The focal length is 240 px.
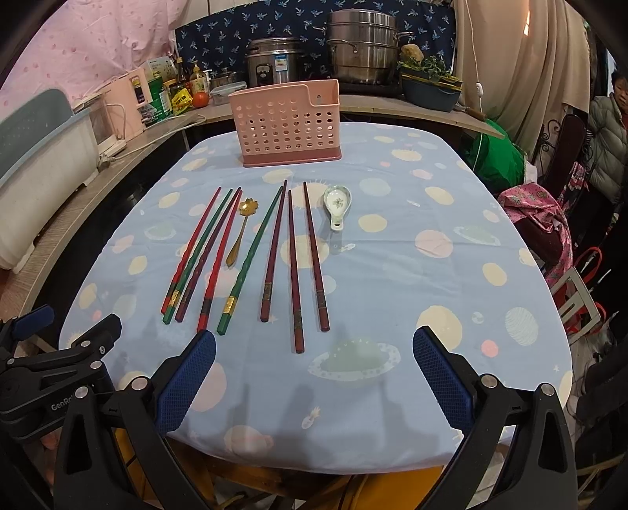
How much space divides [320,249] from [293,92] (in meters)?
0.26

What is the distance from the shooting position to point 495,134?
0.58m

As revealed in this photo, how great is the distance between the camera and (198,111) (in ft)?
2.44

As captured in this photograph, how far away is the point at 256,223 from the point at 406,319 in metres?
0.21

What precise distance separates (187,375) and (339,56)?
99.3 cm

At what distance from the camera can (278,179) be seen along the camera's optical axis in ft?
1.24

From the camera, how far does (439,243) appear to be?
26.4 cm

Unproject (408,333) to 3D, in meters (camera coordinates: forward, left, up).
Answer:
(0.198, -0.082, -0.062)

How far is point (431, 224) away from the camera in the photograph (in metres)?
0.28

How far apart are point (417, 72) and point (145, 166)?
36.13 inches

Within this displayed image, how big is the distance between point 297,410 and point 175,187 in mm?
439

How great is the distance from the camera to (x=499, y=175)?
28.78 inches

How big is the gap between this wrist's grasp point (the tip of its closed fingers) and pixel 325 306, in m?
0.09

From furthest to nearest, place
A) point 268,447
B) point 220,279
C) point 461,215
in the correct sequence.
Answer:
point 461,215
point 220,279
point 268,447

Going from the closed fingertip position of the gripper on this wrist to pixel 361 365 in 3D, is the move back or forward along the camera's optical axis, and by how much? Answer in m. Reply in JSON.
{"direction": "forward", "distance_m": 0.054}

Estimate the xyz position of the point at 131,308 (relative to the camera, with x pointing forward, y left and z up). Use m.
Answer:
(0.227, 0.220, -0.054)

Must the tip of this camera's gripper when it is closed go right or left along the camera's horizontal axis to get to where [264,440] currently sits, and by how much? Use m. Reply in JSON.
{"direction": "left", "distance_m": 0.040}

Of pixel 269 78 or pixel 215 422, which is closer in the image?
pixel 215 422

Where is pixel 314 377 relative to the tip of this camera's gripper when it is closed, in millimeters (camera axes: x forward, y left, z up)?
(50, 2, -55)

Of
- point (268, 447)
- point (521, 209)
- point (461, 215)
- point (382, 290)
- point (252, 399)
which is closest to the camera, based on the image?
point (268, 447)

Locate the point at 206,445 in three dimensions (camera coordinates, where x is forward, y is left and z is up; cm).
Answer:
(14.0, 8.7, -14.5)

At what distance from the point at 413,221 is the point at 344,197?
0.330 ft

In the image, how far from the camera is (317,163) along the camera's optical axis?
40.7 centimetres

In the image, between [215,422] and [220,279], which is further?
[220,279]

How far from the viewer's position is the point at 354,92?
73.6 cm

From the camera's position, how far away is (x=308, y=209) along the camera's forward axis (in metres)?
0.32

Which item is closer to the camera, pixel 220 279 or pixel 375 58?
pixel 220 279
